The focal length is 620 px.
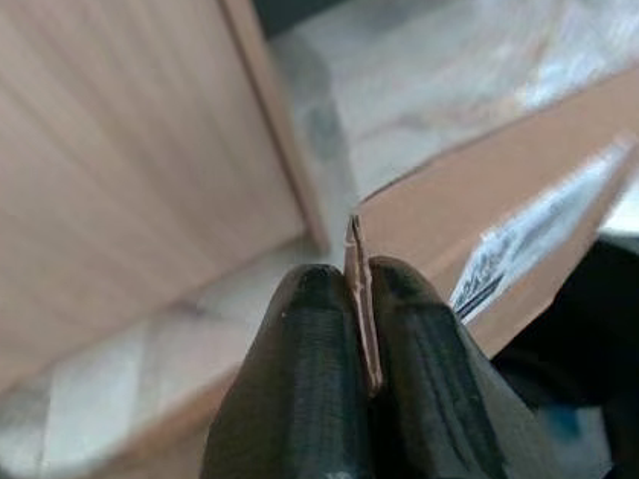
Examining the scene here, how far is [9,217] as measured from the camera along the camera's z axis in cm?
43.4

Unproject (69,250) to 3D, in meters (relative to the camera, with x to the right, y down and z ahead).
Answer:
(-0.208, 0.010, 0.507)

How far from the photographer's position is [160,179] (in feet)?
1.591

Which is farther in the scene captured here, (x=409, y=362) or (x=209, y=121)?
(x=209, y=121)

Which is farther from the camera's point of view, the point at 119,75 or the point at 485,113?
the point at 485,113

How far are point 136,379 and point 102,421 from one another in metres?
0.066

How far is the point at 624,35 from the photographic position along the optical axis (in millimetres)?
850

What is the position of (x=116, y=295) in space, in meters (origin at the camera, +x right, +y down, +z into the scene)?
(-0.209, 0.057, 0.629)

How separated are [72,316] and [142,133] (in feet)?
0.910

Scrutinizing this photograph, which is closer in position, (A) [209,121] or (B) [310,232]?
(A) [209,121]

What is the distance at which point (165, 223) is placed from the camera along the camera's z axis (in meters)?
0.546

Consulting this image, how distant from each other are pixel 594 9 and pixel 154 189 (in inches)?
27.32

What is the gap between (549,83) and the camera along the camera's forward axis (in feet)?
2.761

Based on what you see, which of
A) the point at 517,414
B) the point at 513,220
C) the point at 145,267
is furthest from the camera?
the point at 145,267

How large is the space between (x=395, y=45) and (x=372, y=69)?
5.1 cm

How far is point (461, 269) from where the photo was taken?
4.84 inches

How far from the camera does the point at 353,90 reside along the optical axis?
87.7 cm

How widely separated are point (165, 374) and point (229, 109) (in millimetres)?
442

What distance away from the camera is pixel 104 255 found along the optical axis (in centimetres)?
54.0

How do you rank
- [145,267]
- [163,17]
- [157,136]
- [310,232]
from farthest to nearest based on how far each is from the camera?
[310,232] → [145,267] → [157,136] → [163,17]

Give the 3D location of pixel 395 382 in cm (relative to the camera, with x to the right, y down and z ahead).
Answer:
(0.8, 1.5, 6.7)

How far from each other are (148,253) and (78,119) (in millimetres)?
215

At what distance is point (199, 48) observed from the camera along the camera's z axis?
1.271 feet
